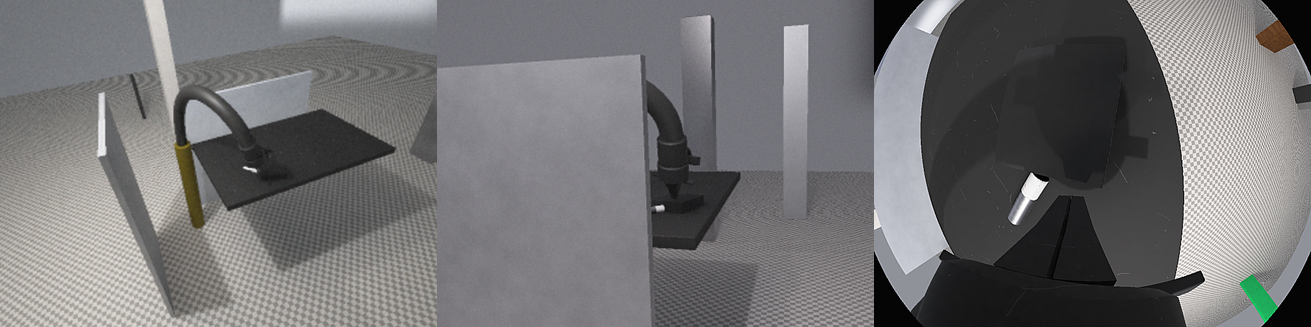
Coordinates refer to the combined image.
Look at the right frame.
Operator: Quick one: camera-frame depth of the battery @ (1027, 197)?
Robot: 122 mm
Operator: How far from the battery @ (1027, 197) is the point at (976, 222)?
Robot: 142 mm
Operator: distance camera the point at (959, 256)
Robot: 207 mm
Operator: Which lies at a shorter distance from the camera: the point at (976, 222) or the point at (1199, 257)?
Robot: The point at (976, 222)
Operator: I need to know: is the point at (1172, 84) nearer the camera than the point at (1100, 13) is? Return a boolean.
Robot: False
